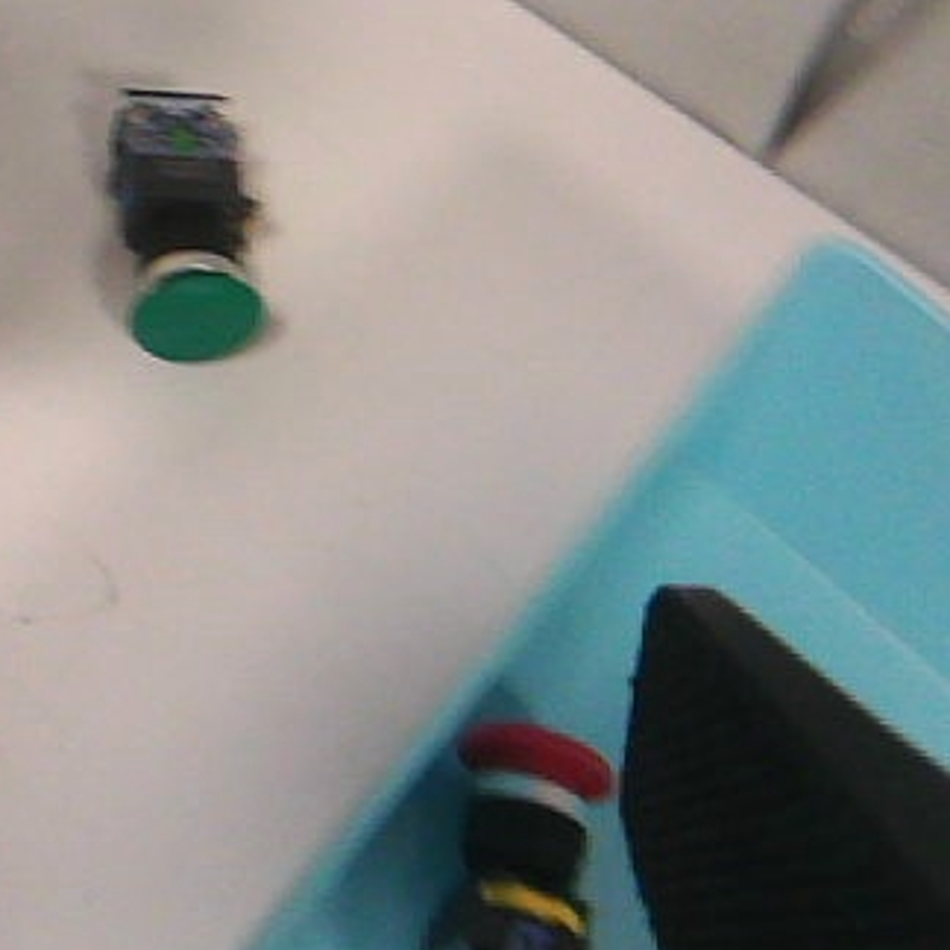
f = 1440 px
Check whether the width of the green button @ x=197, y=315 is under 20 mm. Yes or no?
No
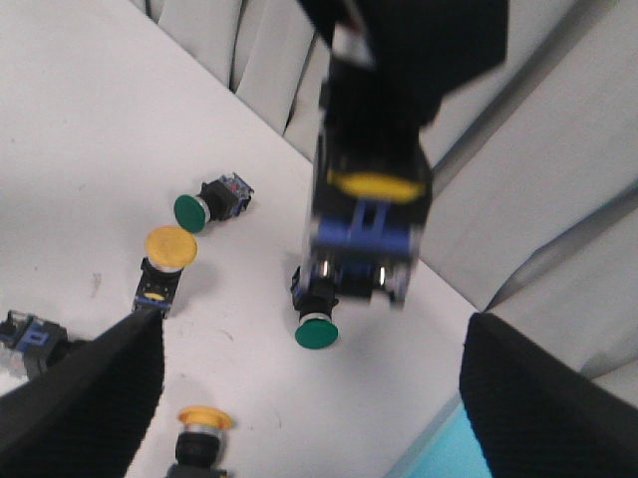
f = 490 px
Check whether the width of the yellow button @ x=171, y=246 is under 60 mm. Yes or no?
Yes
